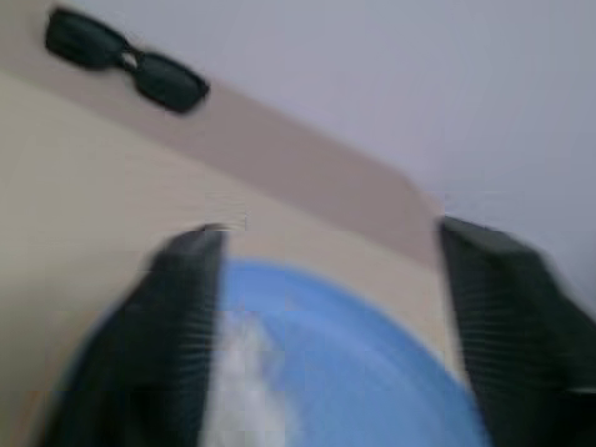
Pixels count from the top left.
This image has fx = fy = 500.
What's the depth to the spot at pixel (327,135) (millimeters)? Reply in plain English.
The distance between the lens and the spot at pixel (327,135) is 564 millimeters.

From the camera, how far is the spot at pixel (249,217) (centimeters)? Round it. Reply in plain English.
The spot at pixel (249,217) sits 34 centimeters from the camera.

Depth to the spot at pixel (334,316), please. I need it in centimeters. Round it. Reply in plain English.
In camera coordinates, the spot at pixel (334,316) has a depth of 25 centimeters.

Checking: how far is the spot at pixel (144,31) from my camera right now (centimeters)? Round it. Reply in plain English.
From where the picture was taken, the spot at pixel (144,31) is about 48 centimeters away.

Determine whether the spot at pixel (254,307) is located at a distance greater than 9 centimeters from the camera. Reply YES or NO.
YES

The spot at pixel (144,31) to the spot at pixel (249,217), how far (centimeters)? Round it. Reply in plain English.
Between the spot at pixel (144,31) and the spot at pixel (249,217), the distance is 27 centimeters.

